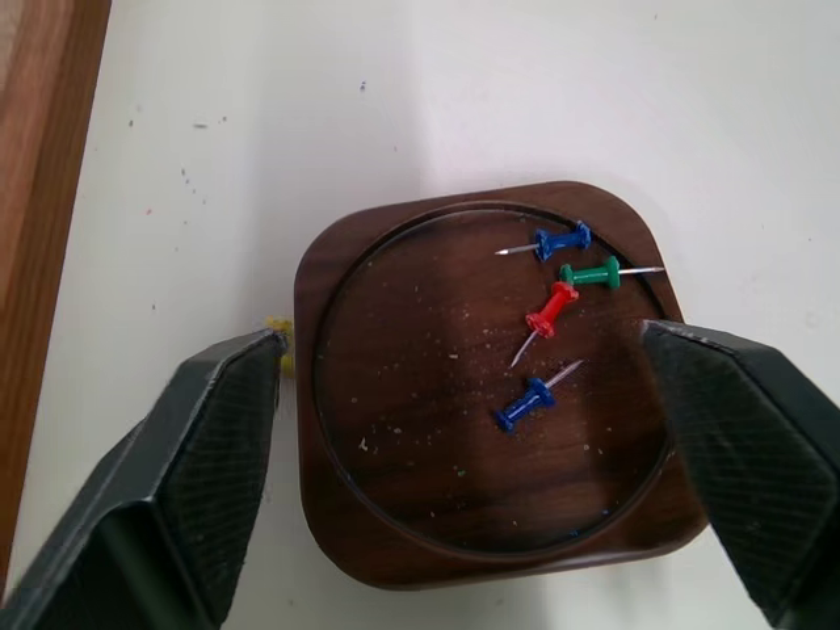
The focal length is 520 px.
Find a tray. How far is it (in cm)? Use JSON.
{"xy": [395, 526], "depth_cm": 11.5}
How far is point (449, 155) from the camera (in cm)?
16.7
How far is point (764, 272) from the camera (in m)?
0.14
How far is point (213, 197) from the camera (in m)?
0.16
